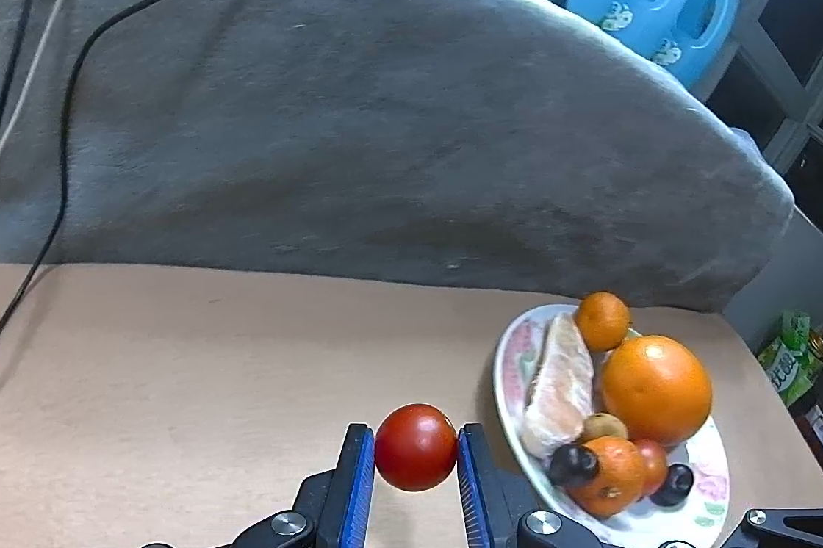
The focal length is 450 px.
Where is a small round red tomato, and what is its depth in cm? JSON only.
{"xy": [416, 446], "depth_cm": 11.9}
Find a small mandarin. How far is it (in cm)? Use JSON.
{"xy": [603, 319], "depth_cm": 25.8}
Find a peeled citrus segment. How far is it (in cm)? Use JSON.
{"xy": [561, 388], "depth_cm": 23.2}
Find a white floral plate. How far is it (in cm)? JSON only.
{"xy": [708, 494], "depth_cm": 21.9}
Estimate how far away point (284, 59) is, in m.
0.16
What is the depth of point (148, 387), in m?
0.17
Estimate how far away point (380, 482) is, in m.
0.19
